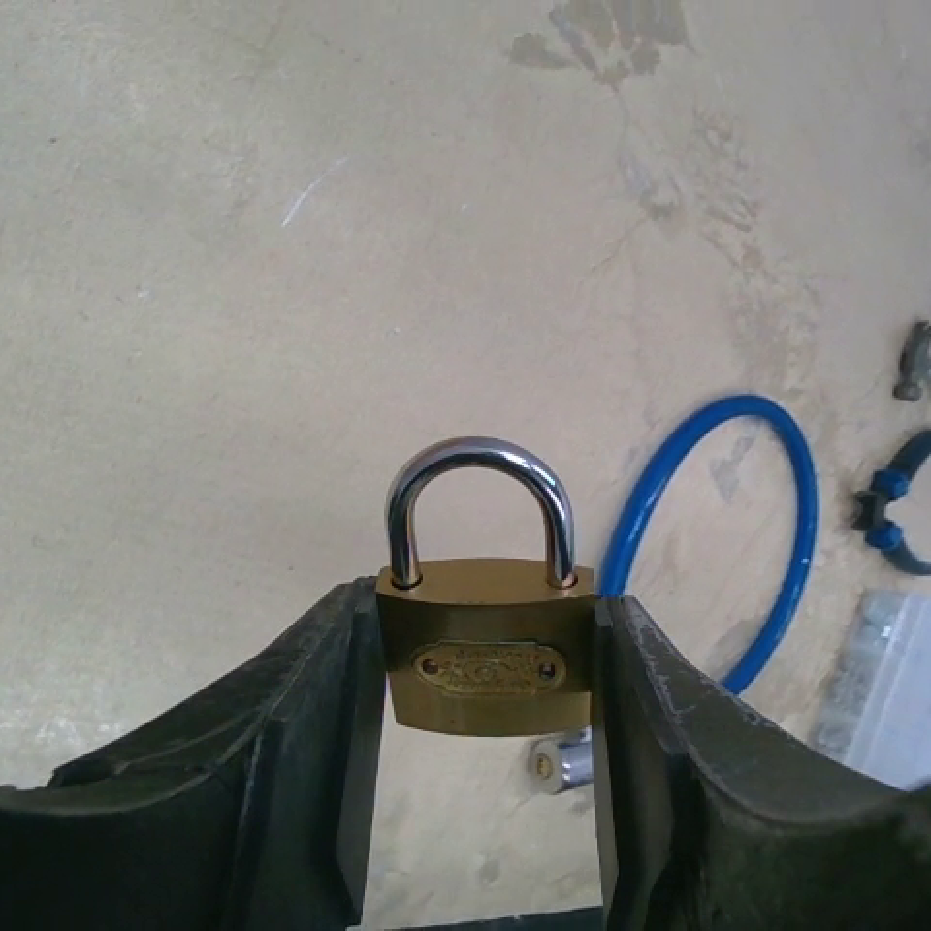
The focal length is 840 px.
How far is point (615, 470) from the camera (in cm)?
41.3
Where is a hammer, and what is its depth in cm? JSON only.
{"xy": [920, 367], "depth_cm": 59.9}
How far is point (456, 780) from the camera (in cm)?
37.1
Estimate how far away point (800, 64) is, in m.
0.473
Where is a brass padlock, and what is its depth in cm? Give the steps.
Pixel: (485, 619)
Endpoints: (377, 587), (592, 587)
Size in pixels = 592 - 377 = 215 px
True size ≈ 3.5 cm
Distance from the camera = focal length × true size / size in pixels = 840 × 3.5 / 215 = 13.7 cm
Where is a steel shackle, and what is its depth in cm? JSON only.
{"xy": [470, 450], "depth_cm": 12.7}
